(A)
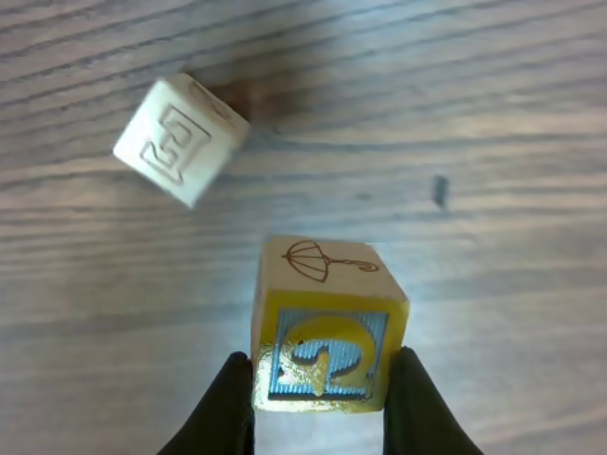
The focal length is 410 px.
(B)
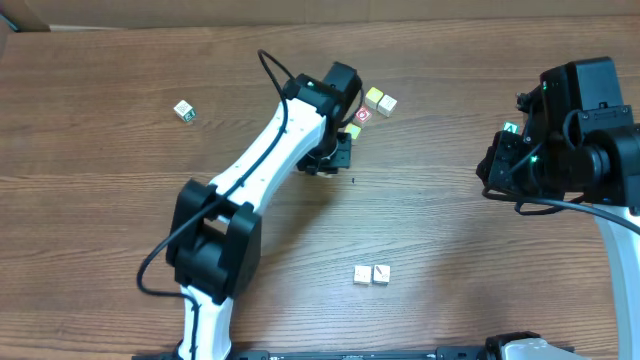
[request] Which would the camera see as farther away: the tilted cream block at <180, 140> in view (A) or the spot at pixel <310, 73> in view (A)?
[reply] spot at pixel <310, 73> in view (A)
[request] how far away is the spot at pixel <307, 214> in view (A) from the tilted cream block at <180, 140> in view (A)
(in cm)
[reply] 6.2
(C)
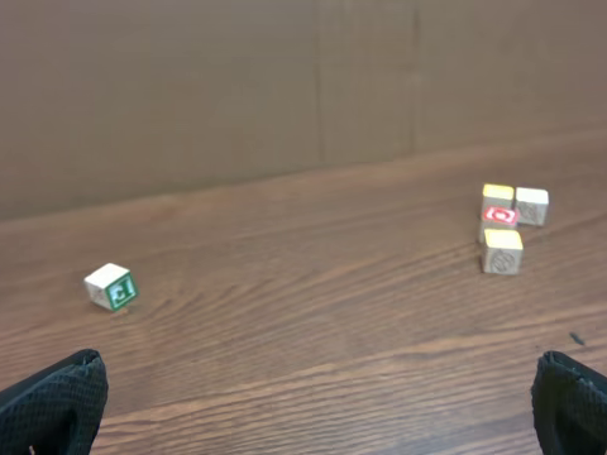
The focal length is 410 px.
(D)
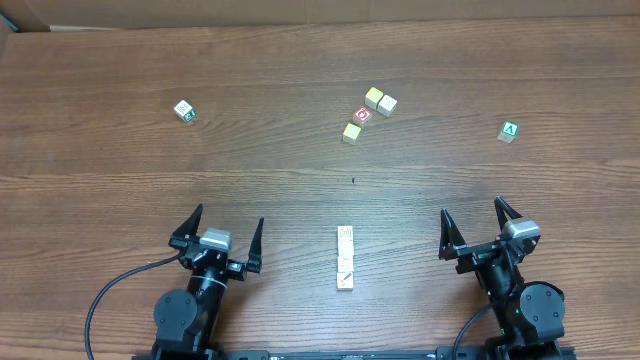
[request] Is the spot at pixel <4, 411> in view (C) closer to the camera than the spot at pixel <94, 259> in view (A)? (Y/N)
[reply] Y
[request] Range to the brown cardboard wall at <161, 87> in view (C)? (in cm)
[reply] 54.7
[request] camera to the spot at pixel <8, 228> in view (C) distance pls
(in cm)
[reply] 55.3
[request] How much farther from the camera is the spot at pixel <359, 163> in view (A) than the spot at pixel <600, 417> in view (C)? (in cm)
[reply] 9.5
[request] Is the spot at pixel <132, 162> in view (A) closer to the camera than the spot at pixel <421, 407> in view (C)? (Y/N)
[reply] Y
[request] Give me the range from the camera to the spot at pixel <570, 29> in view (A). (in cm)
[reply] 14.2
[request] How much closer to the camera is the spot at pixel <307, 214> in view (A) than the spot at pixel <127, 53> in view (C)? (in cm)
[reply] 35.1
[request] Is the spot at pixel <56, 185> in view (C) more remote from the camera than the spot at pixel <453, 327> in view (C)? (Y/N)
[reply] Y
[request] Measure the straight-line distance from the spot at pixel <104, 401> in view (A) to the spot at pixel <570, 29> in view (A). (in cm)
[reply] 26.3
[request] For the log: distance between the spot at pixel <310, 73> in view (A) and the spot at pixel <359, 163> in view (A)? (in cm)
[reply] 3.9
